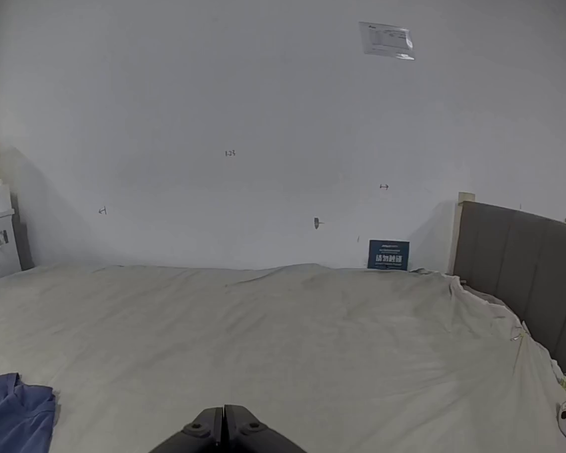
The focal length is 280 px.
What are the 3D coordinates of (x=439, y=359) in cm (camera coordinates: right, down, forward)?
(32.8, 24.4, 47.8)

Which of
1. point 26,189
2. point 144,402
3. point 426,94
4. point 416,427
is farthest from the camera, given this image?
point 26,189

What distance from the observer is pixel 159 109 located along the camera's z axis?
1098 millimetres

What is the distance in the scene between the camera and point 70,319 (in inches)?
22.79

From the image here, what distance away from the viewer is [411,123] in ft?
3.51

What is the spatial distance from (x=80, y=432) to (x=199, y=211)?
3.183ft

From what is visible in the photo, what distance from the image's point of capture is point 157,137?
1.12 metres

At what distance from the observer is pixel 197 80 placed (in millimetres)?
1078

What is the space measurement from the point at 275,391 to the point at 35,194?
163.3cm

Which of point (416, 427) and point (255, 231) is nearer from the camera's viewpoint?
point (416, 427)

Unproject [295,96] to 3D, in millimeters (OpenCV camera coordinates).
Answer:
(68, -522, 1079)

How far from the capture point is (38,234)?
119.9 centimetres

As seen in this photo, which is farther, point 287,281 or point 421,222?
point 421,222

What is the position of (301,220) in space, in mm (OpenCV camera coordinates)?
(75, -24, 1147)

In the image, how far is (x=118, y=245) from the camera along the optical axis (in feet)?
3.90

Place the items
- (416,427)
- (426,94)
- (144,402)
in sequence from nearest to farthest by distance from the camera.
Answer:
(416,427)
(144,402)
(426,94)

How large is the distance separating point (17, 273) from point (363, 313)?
5.049 ft

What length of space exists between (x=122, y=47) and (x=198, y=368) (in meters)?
1.42

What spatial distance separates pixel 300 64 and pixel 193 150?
1.854ft

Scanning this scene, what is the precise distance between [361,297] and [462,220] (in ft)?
1.88

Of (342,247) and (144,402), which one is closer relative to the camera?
(144,402)

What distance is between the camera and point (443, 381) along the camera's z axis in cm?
41.2

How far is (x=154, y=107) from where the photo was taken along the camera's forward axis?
1.10 metres
